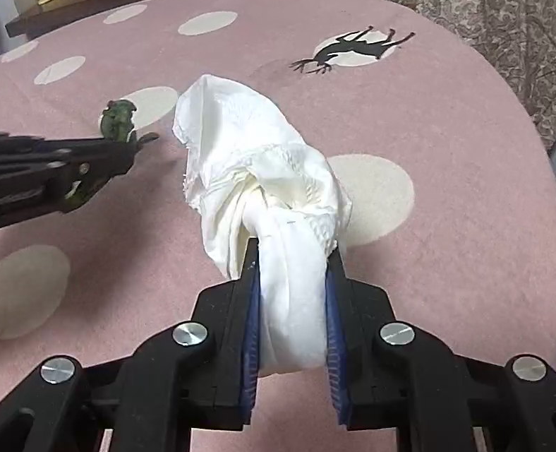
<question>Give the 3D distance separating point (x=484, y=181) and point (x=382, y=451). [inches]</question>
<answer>My estimate is 5.8 in.</answer>
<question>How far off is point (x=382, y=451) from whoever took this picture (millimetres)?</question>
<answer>Point (x=382, y=451) sits about 136 mm away.</answer>
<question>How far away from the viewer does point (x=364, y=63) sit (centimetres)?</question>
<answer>I'd estimate 32.5 cm.</answer>
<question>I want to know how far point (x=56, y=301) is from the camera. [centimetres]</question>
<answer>Approximately 20.7 cm.</answer>
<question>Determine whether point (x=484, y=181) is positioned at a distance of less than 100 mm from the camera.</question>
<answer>no</answer>
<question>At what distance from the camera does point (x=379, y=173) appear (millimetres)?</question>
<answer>Close to 234 mm.</answer>
